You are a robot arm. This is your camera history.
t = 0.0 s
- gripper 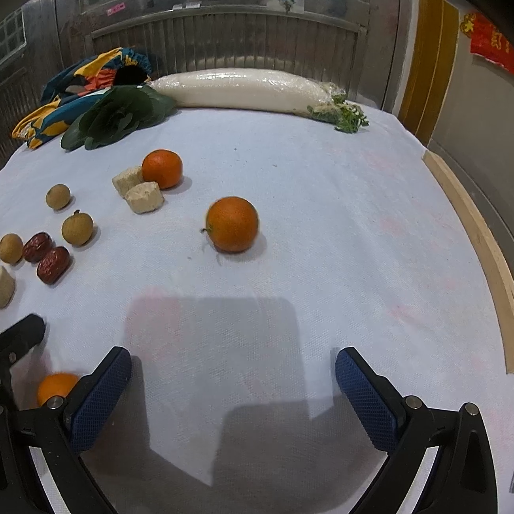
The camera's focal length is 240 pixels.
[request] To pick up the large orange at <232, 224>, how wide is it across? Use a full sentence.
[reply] The large orange at <232, 224> measures 3 cm across.
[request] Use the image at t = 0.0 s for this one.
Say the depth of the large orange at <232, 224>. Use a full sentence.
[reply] Looking through the camera, the large orange at <232, 224> is about 13 cm away.
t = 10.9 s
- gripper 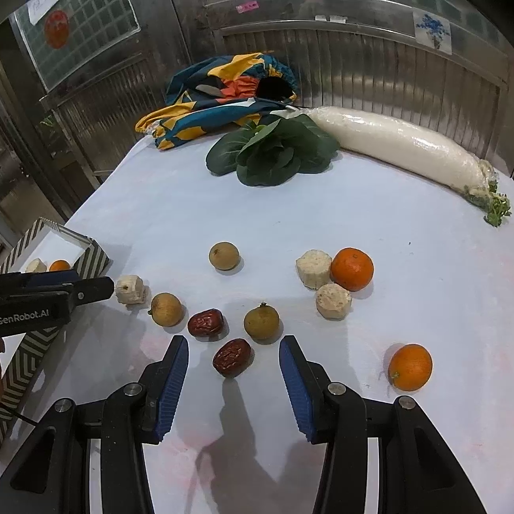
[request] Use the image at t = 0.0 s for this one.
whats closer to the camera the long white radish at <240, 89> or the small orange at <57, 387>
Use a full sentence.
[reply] Comparing how far the long white radish at <240, 89> and the small orange at <57, 387> are from the camera, the nearer is the small orange.
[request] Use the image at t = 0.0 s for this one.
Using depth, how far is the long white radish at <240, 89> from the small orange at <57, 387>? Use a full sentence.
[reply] The estimated distance from the small orange at <57, 387> to the long white radish at <240, 89> is 38 cm.
